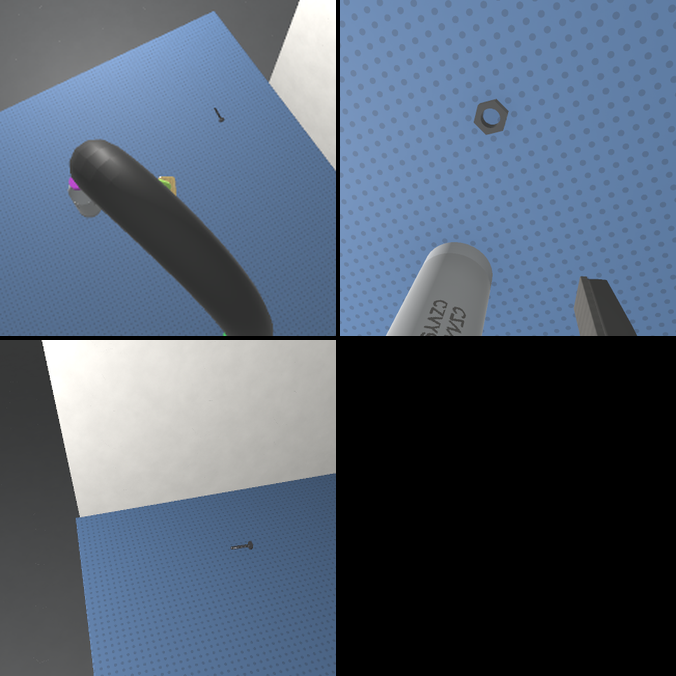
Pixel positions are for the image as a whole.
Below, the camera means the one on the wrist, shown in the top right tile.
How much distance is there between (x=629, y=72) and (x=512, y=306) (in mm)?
190

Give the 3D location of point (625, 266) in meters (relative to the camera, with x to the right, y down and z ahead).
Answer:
(0.085, 0.071, 0.257)

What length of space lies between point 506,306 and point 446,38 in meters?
0.20

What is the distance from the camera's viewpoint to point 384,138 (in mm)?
239

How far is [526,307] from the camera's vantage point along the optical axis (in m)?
0.28

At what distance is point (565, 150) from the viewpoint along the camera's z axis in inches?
9.15

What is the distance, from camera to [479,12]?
20.9cm

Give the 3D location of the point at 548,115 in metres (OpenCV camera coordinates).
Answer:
(0.026, -0.034, 0.226)

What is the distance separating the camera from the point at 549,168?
237 mm

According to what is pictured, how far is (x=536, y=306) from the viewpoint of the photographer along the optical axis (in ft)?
0.90

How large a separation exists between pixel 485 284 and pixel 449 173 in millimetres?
81

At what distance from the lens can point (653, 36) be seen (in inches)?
8.13

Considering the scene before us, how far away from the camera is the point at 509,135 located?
9.12 inches
